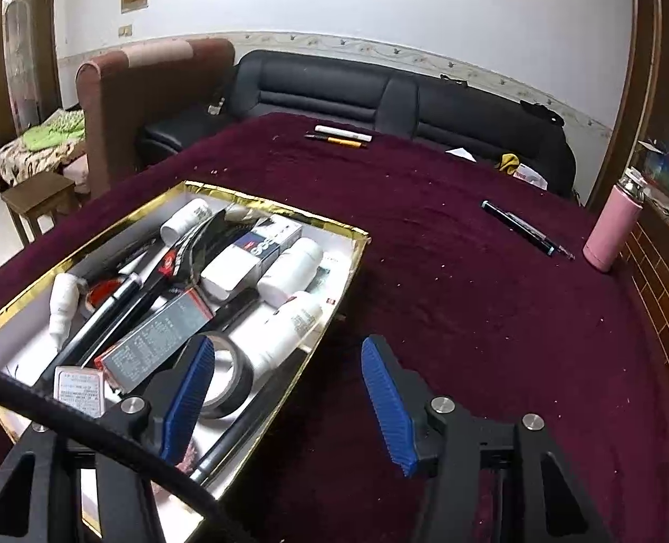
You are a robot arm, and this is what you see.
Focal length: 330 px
Operator: Which is at a greater distance from the camera, pixel x=400, y=156 or pixel x=530, y=358?
[1] pixel x=400, y=156
[2] pixel x=530, y=358
Robot: 1
Operator: Need depth of pixel x=103, y=389 from the camera.
[1] 3.0 inches
[2] 11.8 inches
[3] 6.0 inches
Robot: 3
Operator: How far away from the viewer does pixel x=298, y=15 sit?
[1] 24.8 inches
[2] 114.9 inches
[3] 53.4 inches
Robot: 3
Operator: How much farther from the camera is pixel x=56, y=174 than pixel x=513, y=379?
[1] 89.2 inches
[2] 39.8 inches
[3] 26.5 inches
[4] 59.6 inches
Robot: 3
Operator: Please tell me the depth of pixel x=182, y=132 as seen from the camera.
[1] 47.3 inches
[2] 79.1 inches
[3] 28.2 inches
[4] 16.9 inches
Robot: 1
